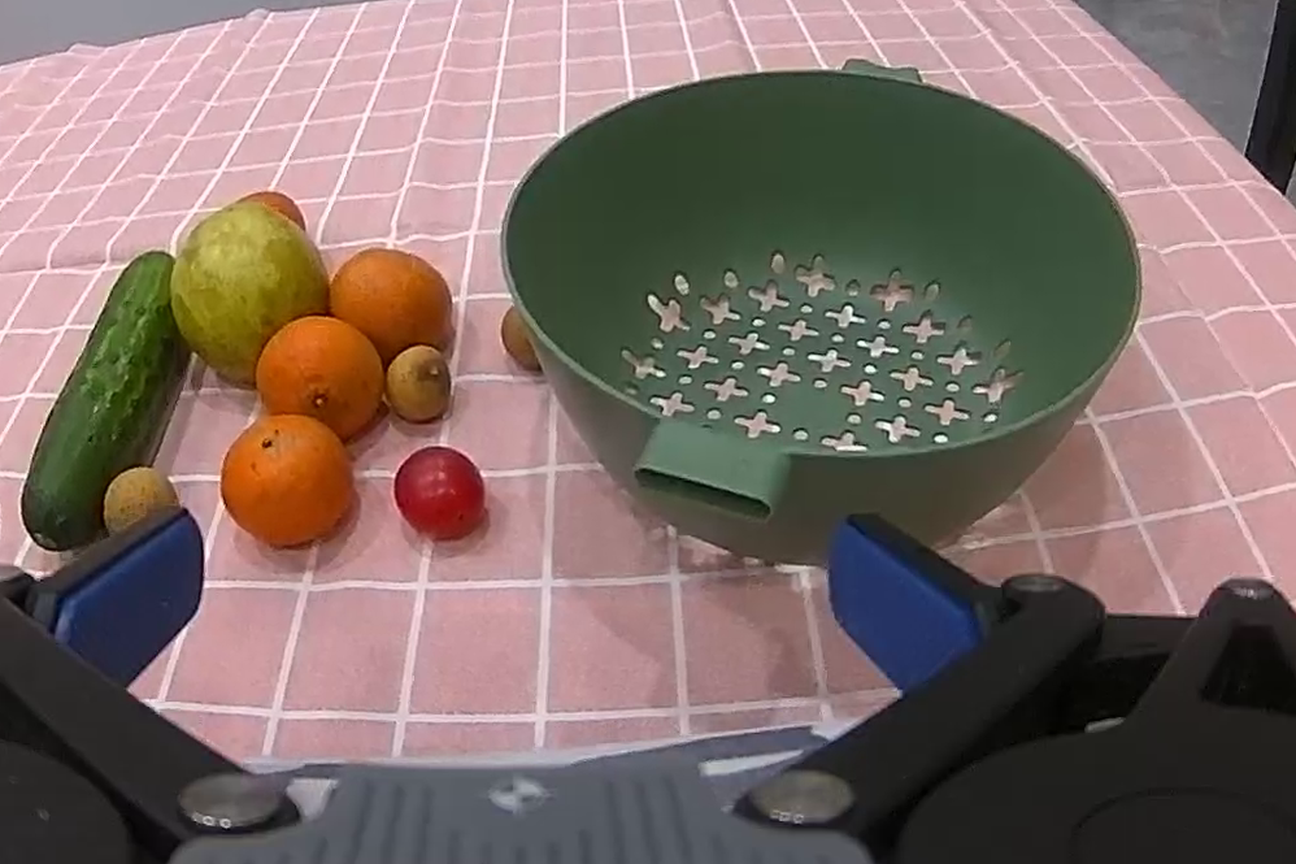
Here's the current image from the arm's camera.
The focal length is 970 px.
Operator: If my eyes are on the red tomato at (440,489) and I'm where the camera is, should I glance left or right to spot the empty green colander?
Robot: right
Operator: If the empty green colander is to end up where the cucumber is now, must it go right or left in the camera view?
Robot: left
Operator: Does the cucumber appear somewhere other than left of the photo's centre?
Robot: no
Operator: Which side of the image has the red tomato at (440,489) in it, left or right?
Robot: left
